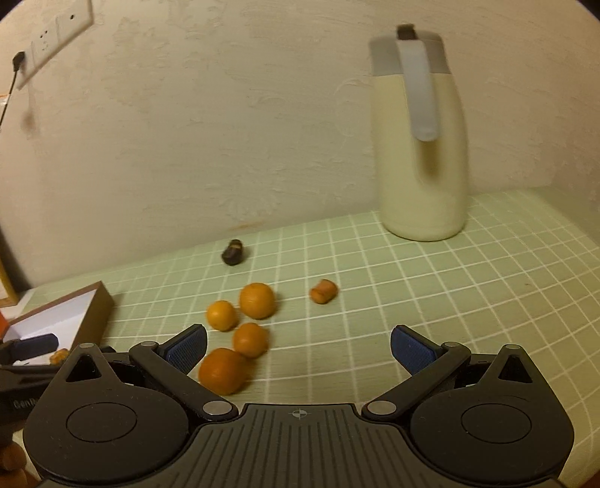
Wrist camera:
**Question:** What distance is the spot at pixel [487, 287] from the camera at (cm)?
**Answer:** 26.1 cm

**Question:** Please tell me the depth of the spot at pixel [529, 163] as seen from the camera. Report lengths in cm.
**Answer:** 40.4 cm

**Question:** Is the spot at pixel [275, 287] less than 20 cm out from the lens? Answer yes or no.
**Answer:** no

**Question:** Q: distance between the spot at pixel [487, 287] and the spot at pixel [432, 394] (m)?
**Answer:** 0.260 m

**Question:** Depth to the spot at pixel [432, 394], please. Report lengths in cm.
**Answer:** 6.5 cm

